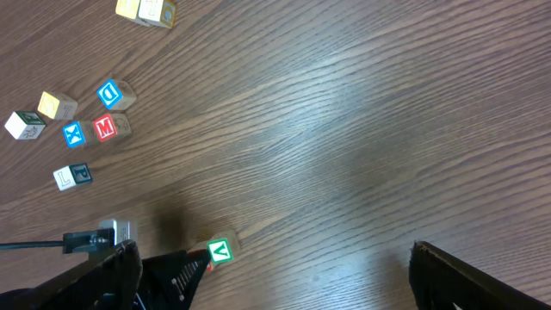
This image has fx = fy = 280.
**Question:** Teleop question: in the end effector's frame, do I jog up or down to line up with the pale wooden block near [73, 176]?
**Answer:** Move the gripper down.

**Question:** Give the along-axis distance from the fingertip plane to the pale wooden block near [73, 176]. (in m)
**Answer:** The pale wooden block near [73, 176]: 0.269m.

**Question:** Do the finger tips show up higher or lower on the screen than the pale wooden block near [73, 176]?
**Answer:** The finger tips are lower in the frame.

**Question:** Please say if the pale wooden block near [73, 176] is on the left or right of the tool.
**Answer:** Easy: left.

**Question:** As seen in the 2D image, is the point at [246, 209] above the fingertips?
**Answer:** Yes.

